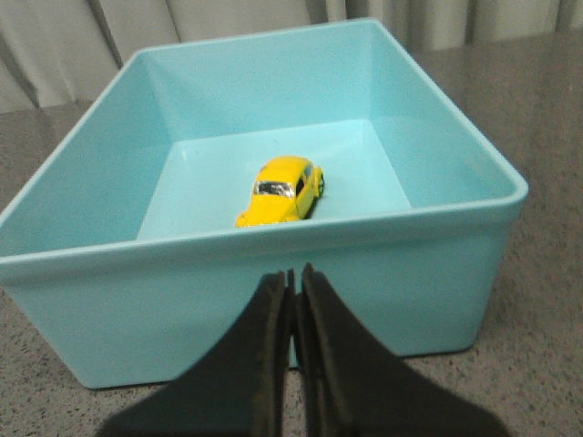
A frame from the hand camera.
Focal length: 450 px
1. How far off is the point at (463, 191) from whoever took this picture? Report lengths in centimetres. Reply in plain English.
The range from the camera to the point at (463, 191) is 24.7cm.
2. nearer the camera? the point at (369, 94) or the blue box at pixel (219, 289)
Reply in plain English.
Measured from the camera, the closer of the point at (369, 94) and the blue box at pixel (219, 289) is the blue box at pixel (219, 289).
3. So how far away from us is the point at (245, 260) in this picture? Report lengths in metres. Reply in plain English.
In camera coordinates, the point at (245, 260) has a depth of 0.193m.
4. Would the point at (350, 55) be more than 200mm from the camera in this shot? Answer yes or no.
Yes
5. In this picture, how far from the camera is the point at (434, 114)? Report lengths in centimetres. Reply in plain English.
The depth of the point at (434, 114) is 28.8cm.
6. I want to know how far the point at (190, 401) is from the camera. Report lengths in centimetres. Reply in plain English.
From the lens, the point at (190, 401) is about 6.2cm away.
